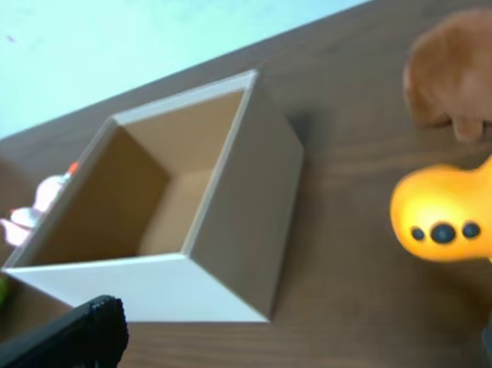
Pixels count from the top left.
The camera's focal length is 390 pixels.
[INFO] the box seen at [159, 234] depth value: 40.9 cm
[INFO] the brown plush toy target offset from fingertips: 12.2 cm to the right / 3.6 cm up / 21.6 cm forward
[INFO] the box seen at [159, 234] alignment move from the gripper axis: 15.4 cm to the left / 14.1 cm down
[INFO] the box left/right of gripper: left
